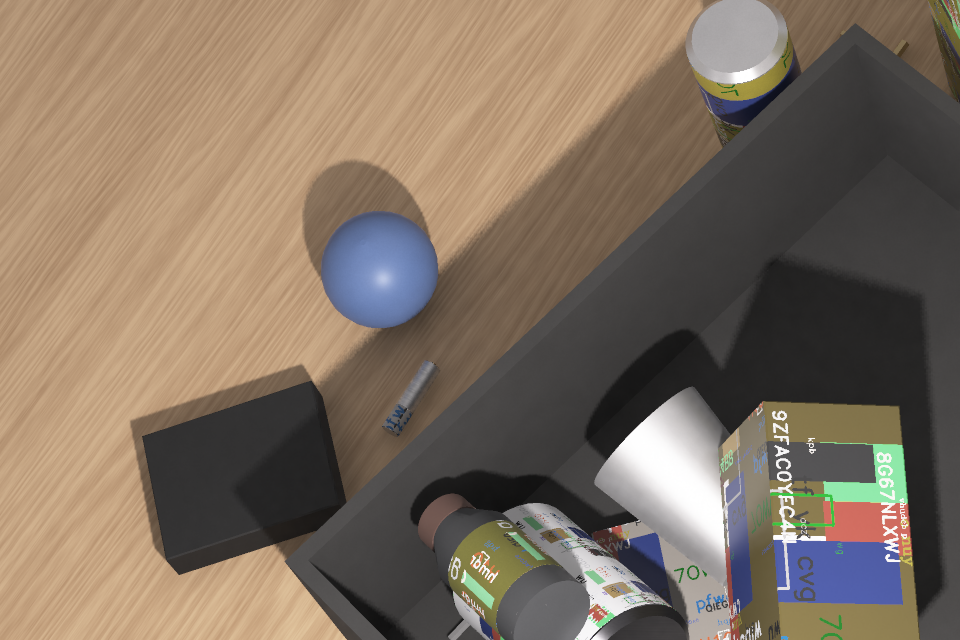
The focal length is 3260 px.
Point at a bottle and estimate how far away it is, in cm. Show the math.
Location: (503, 572)
Endpoints: (470, 606), (531, 539)
Size in pixels = sqrt((531 - 470)^2 + (606 - 539)^2) = 91 px
Real size ≈ 4.4 cm
Distance = focal length * real size / size in pixels = 3260 * 4.4 / 91 = 157.6 cm
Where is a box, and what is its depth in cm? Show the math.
Location: (244, 477)
Endpoints: (156, 506), (333, 449)
Size in pixels = sqrt((333 - 156)^2 + (506 - 449)^2) = 186 px
Real size ≈ 10.1 cm
Distance = focal length * real size / size in pixels = 3260 * 10.1 / 186 = 177.0 cm
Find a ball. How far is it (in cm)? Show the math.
Location: (379, 269)
Endpoints: (321, 269), (437, 269)
Size in pixels = 437 - 321 = 116 px
Real size ≈ 6.3 cm
Distance = focal length * real size / size in pixels = 3260 * 6.3 / 116 = 177.1 cm
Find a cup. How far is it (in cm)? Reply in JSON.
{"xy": [675, 479], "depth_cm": 161.1}
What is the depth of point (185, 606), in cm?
174.9
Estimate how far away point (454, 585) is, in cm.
158.7
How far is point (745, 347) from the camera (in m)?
1.730
